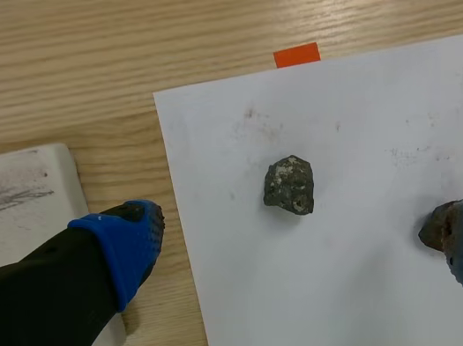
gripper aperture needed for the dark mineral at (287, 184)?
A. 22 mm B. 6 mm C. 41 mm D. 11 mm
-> A. 22 mm
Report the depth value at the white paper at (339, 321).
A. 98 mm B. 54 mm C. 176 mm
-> C. 176 mm
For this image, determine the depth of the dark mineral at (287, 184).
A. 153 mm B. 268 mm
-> A. 153 mm
